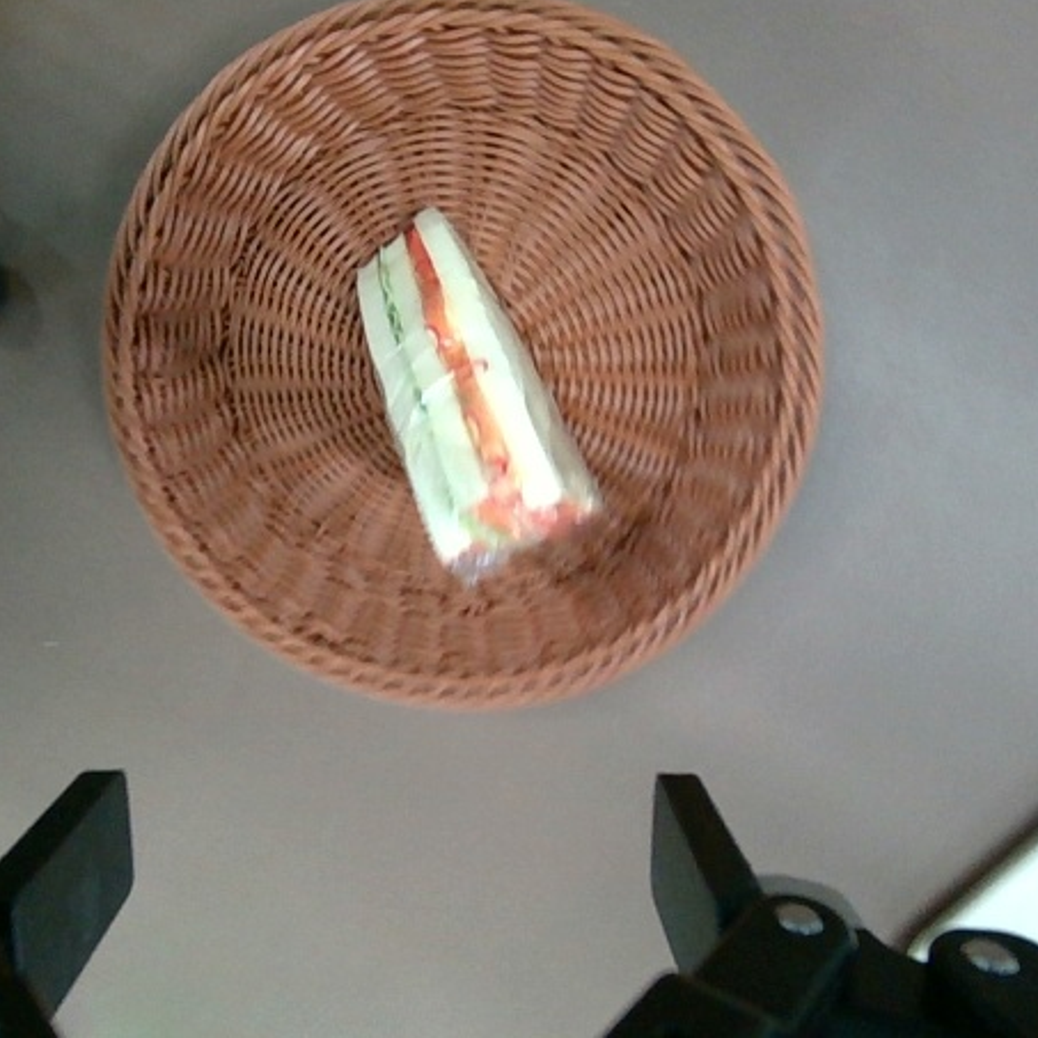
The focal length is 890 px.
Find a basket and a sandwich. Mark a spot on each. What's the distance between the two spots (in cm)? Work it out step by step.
Basket: at (193, 326), depth ≈ 39.4 cm
Sandwich: at (473, 397), depth ≈ 31.3 cm
Difference across the image ≈ 13.0 cm
Depth difference = 39.4 − 31.3 = 8.1 cm
Straight-line distance = √(difference across the image² + depth difference²) = √(13.0² + 8.1²) = 15.3 cm
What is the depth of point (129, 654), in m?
0.469
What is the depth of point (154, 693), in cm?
47.5
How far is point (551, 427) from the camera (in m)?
0.326
